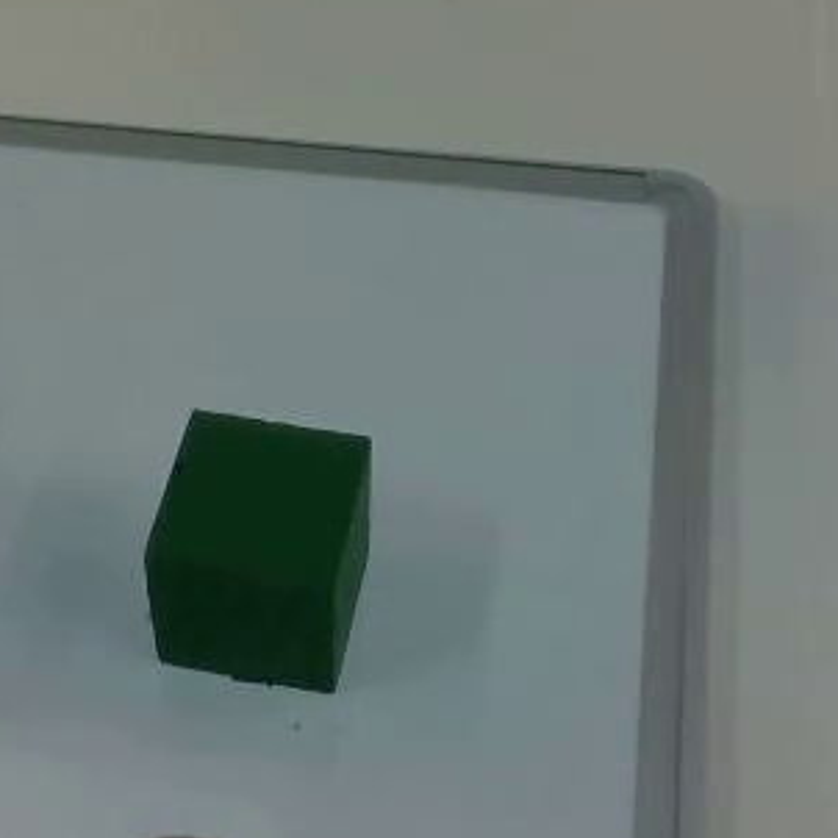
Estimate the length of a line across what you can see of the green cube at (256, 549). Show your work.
True size ≈ 6.7 cm
Edges: (235, 677), (278, 423)
Size in pixels = sqrt((278 - 235)^2 + (677 - 423)^2) = 258 px
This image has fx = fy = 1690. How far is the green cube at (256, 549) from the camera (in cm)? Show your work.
Depth = focal length * true size / size in pixels = 1690 * 6.7 / 258 = 43.9 cm
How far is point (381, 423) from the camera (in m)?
0.500
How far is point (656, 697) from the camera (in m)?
0.433
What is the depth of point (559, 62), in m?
0.624
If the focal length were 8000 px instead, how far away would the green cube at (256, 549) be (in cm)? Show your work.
Depth = focal length * true size / size in pixels = 8000 * 6.7 / 258 = 207.8 cm
